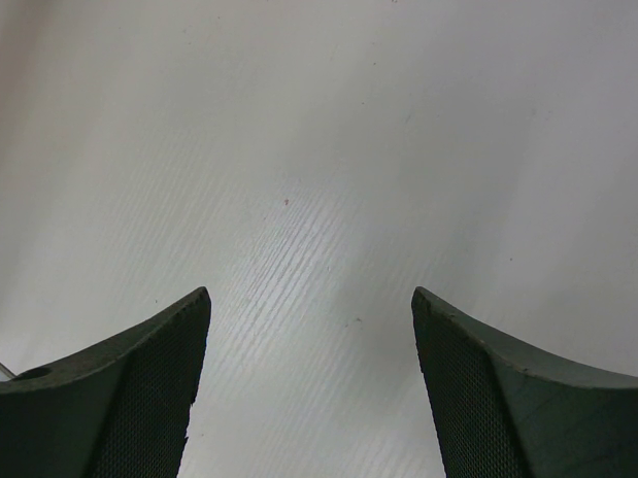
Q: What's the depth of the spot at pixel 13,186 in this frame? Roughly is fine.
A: 0.30 metres.
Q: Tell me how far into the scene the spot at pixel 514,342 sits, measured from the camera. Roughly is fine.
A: 0.09 metres.
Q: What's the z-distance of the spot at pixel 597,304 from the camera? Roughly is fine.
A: 0.21 metres.
